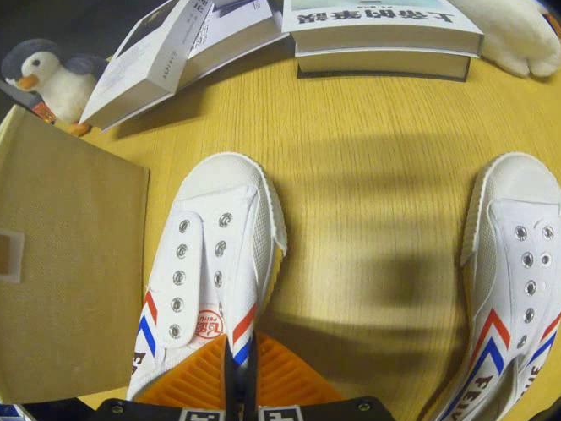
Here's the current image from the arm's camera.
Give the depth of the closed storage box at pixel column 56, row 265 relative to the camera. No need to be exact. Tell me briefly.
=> About 15 centimetres.
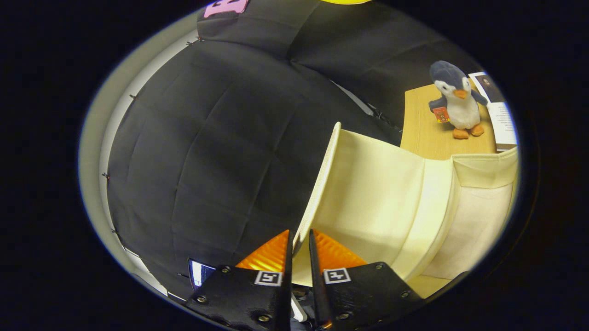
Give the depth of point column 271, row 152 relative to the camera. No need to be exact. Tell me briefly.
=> About 61 centimetres.
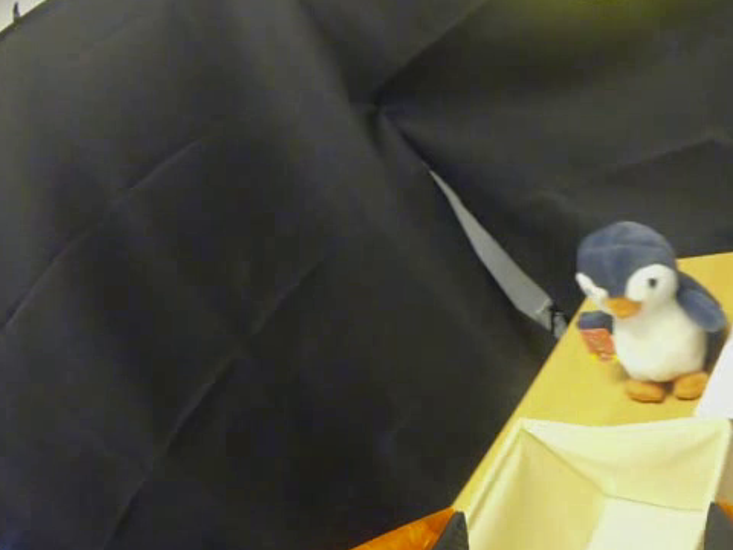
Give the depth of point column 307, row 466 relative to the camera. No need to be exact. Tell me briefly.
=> About 88 centimetres.
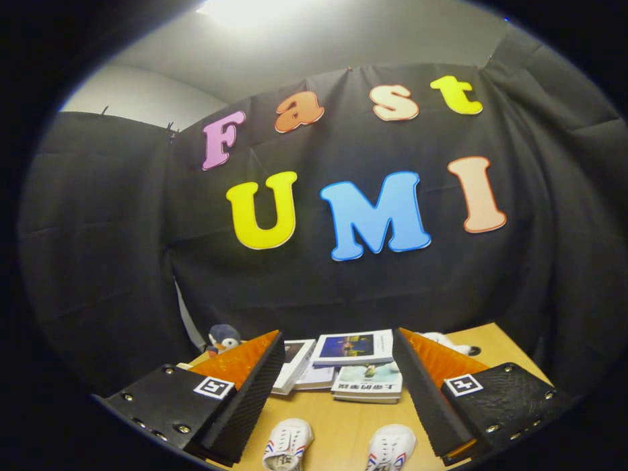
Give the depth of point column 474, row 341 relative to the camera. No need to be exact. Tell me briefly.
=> About 48 centimetres.
